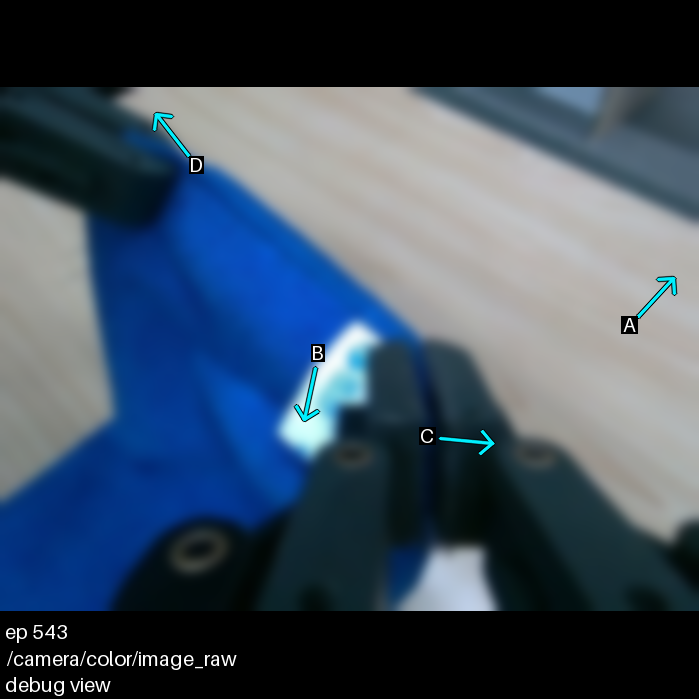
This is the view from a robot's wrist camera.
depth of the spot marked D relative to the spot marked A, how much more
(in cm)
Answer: ~12.5 centimeters
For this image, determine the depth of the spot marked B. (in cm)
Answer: ~9.8 centimeters
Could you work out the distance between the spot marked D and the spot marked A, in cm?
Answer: ~40.3 centimeters
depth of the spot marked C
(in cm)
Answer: ~7.4 centimeters
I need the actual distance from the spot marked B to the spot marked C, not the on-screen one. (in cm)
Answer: ~4.0 centimeters
